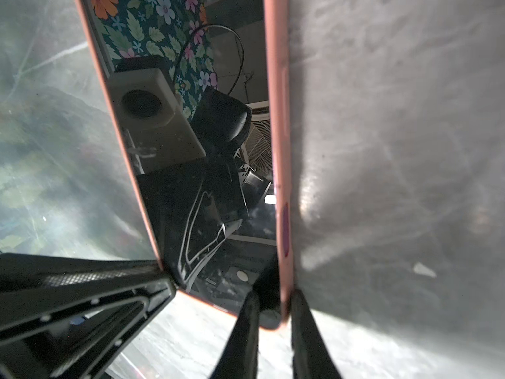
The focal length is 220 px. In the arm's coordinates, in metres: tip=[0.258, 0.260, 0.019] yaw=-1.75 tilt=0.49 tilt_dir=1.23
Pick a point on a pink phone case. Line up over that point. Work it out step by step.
Pink phone case: at (277, 84)
Spot straight below the gripper: (270, 299)
Error right in the image ~ 0.002 m
Error up in the image ~ 0.081 m
Image right, in the arm's axes = (cos(yaw), sin(yaw)) = (cos(-1.75), sin(-1.75)) = (-0.178, -0.984)
Image up, in the arm's axes = (-sin(yaw), cos(yaw)) = (0.984, -0.178)
Move = error right * image right + error up * image up = 0.002 * (-0.178, -0.984) + 0.081 * (0.984, -0.178) = (0.079, -0.016) m
New position = tip + move = (0.258, 0.260) + (0.079, -0.016) = (0.337, 0.244) m
Distance to move = sqrt(0.079**2 + (-0.016)**2) = 0.081 m
Lined up to begin with (within 0.02 m)? 0.081 >= 0.02, so no
